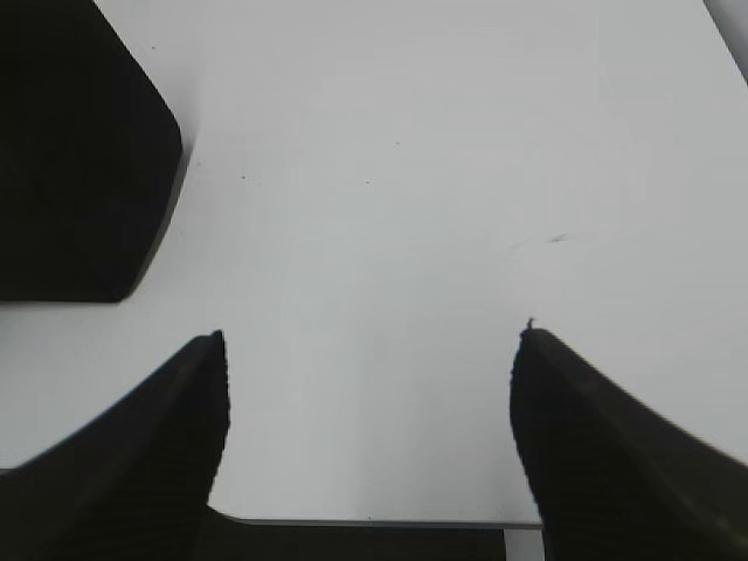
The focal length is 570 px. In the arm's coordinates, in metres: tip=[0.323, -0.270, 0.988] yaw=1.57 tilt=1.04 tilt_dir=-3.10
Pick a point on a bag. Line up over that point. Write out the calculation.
Bag: at (71, 151)
Spot straight below the gripper: (396, 547)
Offset right in the image ≈ -0.172 m
Offset up in the image ≈ 0.194 m
Image right, in the arm's axes = (cos(yaw), sin(yaw)) = (cos(1.57), sin(1.57)) = (0.001, 1.000)
Image up, in the arm's axes = (-sin(yaw), cos(yaw)) = (-1.000, 0.001)
Move = offset right · image right + offset up · image up = -0.172 · (0.001, 1.000) + 0.194 · (-1.000, 0.001) = (-0.194, -0.172) m
Goal = tip + move = (0.323, -0.270) + (-0.194, -0.172) = (0.129, -0.442) m
Distance to move = √((-0.194)² + (-0.172)²) = 0.259 m
Lined up before moving (within 0.02 m)? 0.259 ≥ 0.02, so no
